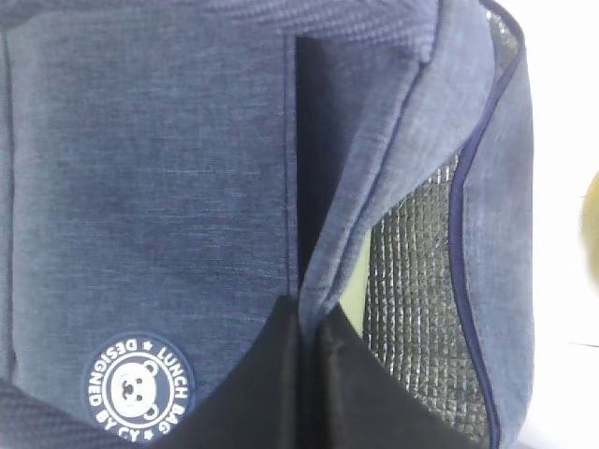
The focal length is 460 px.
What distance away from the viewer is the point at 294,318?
0.336 ft

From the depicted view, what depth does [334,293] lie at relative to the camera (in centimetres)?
10.8

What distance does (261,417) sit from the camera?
6.8 cm

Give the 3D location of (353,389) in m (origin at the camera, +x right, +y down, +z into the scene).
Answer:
(0.009, 0.030, 0.076)

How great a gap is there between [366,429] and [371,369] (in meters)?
0.018

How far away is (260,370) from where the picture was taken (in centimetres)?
8.2

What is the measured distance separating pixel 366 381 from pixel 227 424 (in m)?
0.025

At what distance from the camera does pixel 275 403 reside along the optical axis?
0.237 feet

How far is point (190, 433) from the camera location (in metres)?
0.064

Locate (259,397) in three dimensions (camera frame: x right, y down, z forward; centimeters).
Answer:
(-0.6, 3.0, 7.4)

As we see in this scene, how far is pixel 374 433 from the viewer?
0.208ft

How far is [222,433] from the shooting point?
64mm

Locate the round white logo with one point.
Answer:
(138, 386)
